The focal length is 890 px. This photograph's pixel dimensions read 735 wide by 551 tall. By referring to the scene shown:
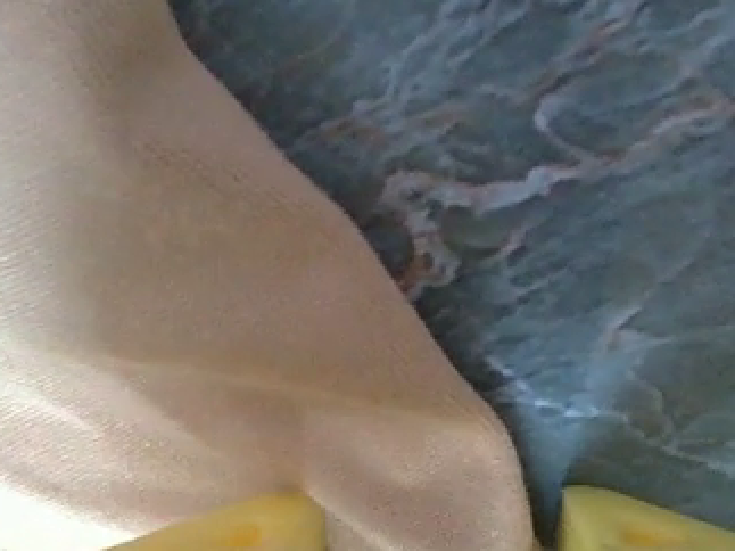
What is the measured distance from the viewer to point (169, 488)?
8.7 centimetres

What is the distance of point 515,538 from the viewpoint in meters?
0.08

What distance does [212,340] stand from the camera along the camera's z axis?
0.242 ft

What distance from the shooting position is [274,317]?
0.07 metres

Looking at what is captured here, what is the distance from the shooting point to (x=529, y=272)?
0.07 m

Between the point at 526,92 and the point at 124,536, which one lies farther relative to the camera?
the point at 124,536

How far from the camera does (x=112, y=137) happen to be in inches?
2.54

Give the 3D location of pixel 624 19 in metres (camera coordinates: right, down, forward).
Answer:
(0.016, -0.016, 0.055)

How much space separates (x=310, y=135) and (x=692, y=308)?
33mm

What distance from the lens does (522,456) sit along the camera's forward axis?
3.46 inches

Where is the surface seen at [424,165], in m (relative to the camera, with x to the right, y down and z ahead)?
(0.004, -0.008, 0.066)

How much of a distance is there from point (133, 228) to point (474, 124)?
2.7cm

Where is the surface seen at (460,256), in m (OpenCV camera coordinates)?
(0.008, -0.002, 0.072)

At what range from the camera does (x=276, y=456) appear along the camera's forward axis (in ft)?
0.27

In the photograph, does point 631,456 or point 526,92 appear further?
point 631,456

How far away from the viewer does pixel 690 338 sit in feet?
0.24

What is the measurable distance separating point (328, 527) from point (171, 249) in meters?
0.03

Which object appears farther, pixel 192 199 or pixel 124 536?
pixel 124 536

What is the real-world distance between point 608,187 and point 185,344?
0.04m

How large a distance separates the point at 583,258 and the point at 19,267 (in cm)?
4.4
